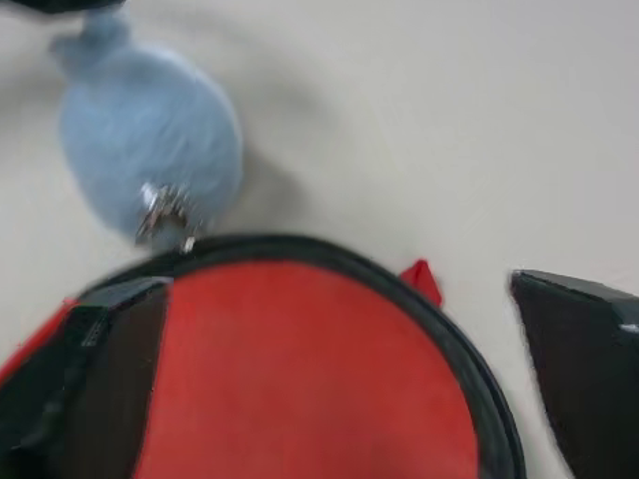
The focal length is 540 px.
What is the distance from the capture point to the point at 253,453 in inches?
7.10

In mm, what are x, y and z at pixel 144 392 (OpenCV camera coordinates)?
(-28, 25, 86)

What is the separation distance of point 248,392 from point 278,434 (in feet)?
0.061

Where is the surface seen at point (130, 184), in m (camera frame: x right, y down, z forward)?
(-0.072, -0.021, 0.202)

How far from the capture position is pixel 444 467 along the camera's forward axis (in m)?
0.183

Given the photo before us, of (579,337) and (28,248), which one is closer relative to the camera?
(579,337)

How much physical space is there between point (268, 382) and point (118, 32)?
15.1 centimetres

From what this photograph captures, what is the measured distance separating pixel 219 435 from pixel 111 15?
170 millimetres

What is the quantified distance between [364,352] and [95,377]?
149 mm

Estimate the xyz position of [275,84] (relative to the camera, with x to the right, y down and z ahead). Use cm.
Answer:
(-2.7, -9.4, 32.8)

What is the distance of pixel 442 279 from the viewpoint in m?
0.250

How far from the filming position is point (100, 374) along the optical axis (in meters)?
0.067

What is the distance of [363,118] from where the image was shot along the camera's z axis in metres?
0.317

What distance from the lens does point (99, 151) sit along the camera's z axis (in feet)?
0.661

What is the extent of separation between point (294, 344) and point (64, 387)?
0.149m

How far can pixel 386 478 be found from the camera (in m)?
0.178

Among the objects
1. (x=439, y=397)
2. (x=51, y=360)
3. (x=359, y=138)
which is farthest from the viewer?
(x=359, y=138)

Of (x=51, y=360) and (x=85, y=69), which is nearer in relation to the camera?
(x=51, y=360)

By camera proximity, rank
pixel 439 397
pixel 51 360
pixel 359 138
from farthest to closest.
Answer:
pixel 359 138
pixel 439 397
pixel 51 360

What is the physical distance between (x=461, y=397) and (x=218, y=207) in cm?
11.9

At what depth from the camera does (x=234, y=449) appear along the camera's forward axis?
18.0cm

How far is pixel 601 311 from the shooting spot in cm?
7.9
